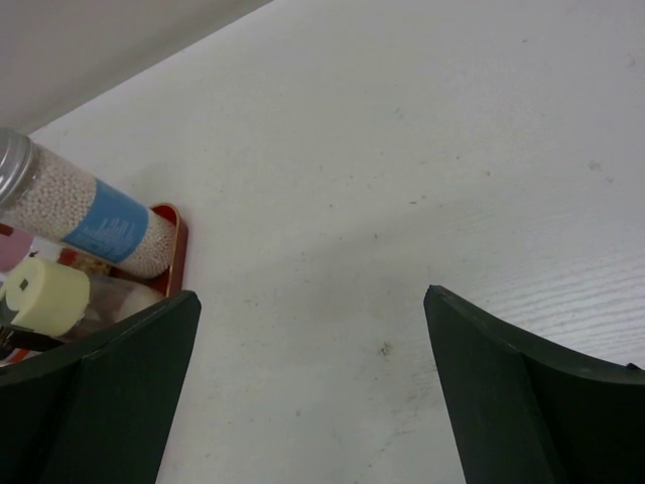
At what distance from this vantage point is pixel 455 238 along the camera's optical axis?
0.856 ft

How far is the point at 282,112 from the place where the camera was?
38.3cm

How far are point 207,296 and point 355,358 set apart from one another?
142 millimetres

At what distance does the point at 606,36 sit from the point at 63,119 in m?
0.665

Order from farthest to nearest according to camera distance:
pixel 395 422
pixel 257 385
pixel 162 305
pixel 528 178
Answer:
pixel 257 385 → pixel 528 178 → pixel 395 422 → pixel 162 305

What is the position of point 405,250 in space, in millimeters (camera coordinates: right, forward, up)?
(56, 272, -3)

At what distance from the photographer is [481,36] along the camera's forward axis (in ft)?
1.048

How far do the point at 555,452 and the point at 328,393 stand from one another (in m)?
0.202

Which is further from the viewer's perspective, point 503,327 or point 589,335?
point 589,335

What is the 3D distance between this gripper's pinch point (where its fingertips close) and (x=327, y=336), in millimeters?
129

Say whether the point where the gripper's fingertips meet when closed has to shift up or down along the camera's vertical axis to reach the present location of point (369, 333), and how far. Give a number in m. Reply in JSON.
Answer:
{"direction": "down", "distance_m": 0.038}

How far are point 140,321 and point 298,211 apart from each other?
8.84 inches

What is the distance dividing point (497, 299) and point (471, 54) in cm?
20.3

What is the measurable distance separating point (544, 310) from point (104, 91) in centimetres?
64.2

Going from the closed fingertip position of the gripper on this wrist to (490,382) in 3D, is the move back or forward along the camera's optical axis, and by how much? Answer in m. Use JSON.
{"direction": "back", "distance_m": 0.057}

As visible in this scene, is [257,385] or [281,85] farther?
[281,85]

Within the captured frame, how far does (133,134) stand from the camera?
0.485 metres

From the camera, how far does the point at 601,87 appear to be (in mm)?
260

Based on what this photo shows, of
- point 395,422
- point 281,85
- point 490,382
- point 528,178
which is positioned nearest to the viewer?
point 490,382

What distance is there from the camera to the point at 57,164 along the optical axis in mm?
270

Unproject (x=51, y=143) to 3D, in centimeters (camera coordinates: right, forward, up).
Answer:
(-39.9, 57.3, 14.9)

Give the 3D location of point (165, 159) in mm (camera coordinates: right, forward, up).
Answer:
(-174, 434, 94)

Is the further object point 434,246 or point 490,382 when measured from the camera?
point 434,246

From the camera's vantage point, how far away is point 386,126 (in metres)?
0.322

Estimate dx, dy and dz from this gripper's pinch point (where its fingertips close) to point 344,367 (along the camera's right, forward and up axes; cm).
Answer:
(1.8, 10.8, -6.0)

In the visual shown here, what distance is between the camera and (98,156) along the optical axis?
1.640 feet

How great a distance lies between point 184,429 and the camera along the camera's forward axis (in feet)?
0.949
